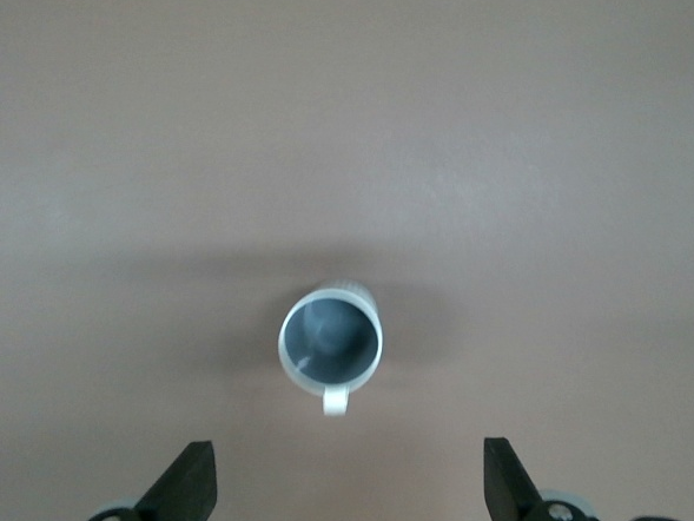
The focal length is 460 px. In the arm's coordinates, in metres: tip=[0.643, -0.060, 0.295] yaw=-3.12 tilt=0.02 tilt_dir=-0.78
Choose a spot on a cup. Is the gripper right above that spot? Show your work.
Cup: pixel (331, 331)
Where the gripper would land: (370, 310)
Error right in the image ≈ -0.038 m
Error up in the image ≈ -0.018 m
Image right, in the arm's axes = (cos(yaw), sin(yaw)) = (cos(-3.12), sin(-3.12)) = (-1.000, -0.022)
Image up, in the arm's axes = (-sin(yaw), cos(yaw)) = (0.022, -1.000)
Move = error right × image right + error up × image up = -0.038 × (-1.000, -0.022) + (-0.018) × (0.022, -1.000) = (0.038, 0.019) m
New position = tip + move = (0.643, -0.060) + (0.038, 0.019) = (0.681, -0.041) m
Length of the move = √(0.038² + 0.019²) = 0.042 m
Lined up (within 0.02 m)? 0.042 ≥ 0.02, so no
